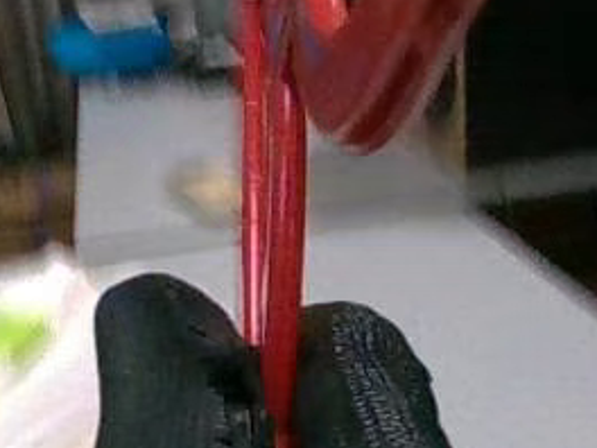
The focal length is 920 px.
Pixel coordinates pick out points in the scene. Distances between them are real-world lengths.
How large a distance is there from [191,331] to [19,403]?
0.410 m

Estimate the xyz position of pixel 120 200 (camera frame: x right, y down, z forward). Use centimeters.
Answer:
(-17.9, -2.3, 89.4)

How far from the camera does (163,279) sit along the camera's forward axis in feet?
0.282

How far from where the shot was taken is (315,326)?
3.40 inches

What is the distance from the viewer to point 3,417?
17.47 inches

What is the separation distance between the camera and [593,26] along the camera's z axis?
860 millimetres

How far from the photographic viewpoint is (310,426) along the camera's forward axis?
0.243 ft

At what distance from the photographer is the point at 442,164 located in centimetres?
93.5

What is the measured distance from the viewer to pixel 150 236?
79.5 centimetres

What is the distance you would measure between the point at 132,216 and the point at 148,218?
0.019m

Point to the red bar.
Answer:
(254, 64)

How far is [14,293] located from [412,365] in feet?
1.880

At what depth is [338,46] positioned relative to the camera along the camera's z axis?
2.57 inches

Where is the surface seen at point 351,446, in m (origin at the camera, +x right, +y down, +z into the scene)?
(0.004, 0.017, 0.069)
